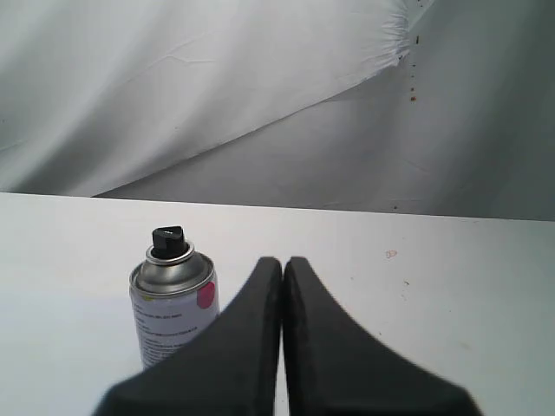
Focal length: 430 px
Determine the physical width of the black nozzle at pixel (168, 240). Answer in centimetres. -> ~2.2 centimetres.
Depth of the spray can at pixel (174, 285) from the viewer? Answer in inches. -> ~11.3 inches.
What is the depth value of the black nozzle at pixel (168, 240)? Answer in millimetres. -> ~294 millimetres.
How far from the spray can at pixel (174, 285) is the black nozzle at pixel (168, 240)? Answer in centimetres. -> ~3.1 centimetres.
